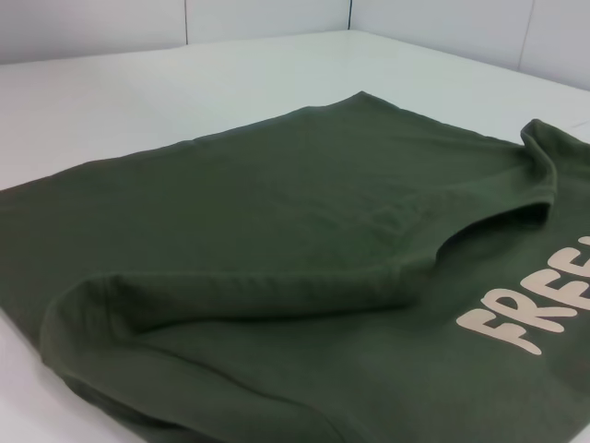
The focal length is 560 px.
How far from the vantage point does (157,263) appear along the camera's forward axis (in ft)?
1.203

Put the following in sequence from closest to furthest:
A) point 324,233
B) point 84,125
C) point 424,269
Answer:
point 424,269, point 324,233, point 84,125

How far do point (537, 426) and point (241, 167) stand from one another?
0.328 m

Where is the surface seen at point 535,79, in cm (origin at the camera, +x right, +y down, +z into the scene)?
(37.3, -22.1, 86.1)

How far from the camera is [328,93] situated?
0.731 meters

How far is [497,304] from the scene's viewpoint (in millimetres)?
344

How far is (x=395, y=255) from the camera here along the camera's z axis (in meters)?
0.390

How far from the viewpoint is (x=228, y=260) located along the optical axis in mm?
374

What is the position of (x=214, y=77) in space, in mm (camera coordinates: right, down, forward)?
(-102, -202, 770)

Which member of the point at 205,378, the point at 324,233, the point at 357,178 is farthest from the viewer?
the point at 357,178

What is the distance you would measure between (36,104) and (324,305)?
1.543 ft

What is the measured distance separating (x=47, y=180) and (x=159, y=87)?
0.290 m

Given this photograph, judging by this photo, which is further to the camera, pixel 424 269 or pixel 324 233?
pixel 324 233

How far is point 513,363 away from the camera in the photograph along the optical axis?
0.983 feet

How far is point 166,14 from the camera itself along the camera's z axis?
2.928 feet

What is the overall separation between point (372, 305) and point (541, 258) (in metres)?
0.142

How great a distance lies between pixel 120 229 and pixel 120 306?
12.2 cm

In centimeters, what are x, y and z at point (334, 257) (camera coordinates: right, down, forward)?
(3.1, 2.2, 38.4)

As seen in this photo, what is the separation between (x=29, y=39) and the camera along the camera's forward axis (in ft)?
2.600

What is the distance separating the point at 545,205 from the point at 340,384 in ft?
0.832

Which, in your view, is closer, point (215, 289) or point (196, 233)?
point (215, 289)

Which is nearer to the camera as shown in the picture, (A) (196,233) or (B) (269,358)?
(B) (269,358)

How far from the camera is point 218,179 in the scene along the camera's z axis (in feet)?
1.586
